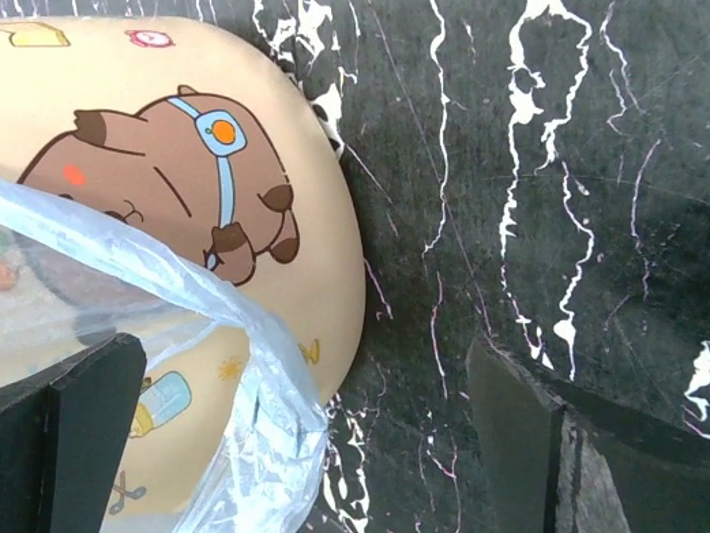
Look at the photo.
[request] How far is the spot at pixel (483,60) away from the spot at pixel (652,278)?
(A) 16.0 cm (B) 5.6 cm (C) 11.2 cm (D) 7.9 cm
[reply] D
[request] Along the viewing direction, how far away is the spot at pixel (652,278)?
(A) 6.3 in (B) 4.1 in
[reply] A
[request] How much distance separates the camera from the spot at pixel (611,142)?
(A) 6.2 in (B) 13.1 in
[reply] A
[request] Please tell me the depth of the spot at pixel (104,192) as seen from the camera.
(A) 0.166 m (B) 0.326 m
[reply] A
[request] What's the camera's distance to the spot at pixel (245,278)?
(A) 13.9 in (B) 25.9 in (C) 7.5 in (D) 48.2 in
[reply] C
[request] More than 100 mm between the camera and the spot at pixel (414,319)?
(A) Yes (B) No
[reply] A
